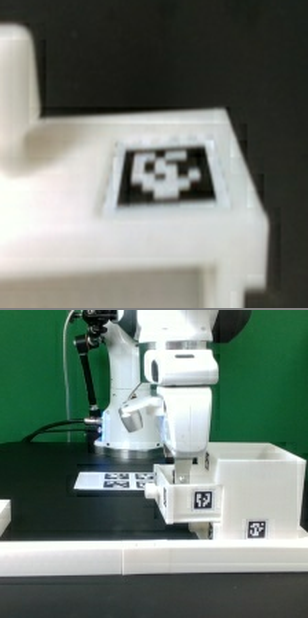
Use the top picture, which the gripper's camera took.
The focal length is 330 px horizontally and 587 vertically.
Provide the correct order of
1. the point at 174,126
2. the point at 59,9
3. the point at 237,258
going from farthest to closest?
the point at 59,9, the point at 174,126, the point at 237,258

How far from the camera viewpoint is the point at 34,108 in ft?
0.247

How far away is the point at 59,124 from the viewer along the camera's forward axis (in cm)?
9.6

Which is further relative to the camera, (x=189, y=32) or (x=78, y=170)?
(x=189, y=32)

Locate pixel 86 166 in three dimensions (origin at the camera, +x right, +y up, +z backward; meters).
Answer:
(-0.016, -0.002, -0.077)

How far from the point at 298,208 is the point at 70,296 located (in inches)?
4.32

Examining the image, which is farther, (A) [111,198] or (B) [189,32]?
(B) [189,32]

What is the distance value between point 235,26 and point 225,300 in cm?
9.4

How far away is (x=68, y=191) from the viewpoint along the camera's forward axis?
69 mm

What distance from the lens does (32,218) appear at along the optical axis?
63 mm

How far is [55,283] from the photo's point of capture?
0.105m

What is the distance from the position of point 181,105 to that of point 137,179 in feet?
0.261

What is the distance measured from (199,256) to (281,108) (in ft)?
0.337

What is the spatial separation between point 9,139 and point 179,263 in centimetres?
3.8

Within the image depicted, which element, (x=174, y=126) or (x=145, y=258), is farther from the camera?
(x=174, y=126)

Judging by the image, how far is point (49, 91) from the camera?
0.149 metres

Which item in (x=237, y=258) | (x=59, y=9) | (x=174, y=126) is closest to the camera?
(x=237, y=258)

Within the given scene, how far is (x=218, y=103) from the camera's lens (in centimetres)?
14.8

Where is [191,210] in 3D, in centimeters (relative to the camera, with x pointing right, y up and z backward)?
(0.7, -0.6, -6.2)

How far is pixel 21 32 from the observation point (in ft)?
0.238

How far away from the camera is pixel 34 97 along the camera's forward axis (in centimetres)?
7.5

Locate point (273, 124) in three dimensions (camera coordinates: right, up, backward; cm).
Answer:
(5.4, 0.8, -14.9)
